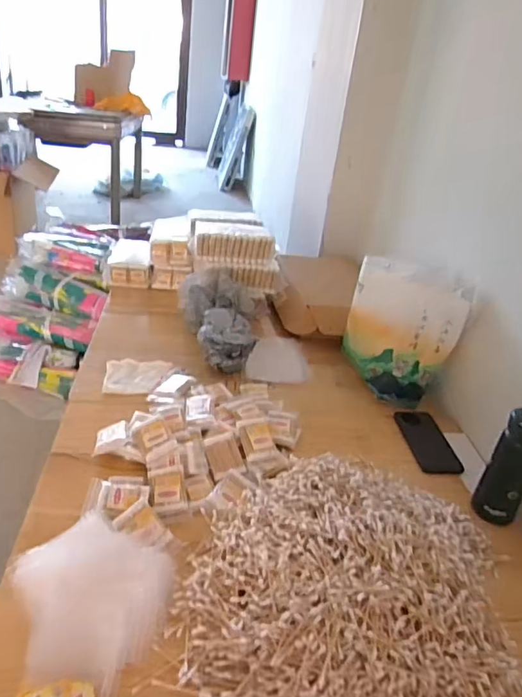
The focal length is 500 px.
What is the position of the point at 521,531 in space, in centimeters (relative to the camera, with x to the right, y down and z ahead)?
(34.4, 24.1, 71.6)

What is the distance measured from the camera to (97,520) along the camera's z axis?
0.661 meters

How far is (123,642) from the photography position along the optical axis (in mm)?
560

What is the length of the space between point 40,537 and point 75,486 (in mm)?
80

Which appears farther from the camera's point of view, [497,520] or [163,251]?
[163,251]

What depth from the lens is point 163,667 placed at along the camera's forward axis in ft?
1.828

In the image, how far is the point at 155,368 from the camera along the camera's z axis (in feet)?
3.242

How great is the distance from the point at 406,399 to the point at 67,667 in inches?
25.77

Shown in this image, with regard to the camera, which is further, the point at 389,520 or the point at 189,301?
the point at 189,301

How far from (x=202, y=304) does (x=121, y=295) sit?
327 mm

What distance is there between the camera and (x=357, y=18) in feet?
4.034

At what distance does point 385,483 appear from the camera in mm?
760

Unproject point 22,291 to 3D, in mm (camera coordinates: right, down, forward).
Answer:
(-837, -201, 1698)

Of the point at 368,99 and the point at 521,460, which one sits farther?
the point at 368,99

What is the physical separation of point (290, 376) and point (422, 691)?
577mm

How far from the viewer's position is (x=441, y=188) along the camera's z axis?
1059 millimetres

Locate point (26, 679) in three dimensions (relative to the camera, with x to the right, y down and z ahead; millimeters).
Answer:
(-243, 340, 523)

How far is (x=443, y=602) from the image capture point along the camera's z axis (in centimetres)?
60.2

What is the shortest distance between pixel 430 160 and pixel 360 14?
45.8cm

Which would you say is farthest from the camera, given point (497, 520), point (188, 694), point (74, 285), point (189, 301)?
point (74, 285)

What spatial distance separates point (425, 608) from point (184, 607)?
0.904 ft

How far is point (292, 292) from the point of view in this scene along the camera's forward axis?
115.6 centimetres

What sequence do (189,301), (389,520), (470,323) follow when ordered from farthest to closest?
(189,301)
(470,323)
(389,520)
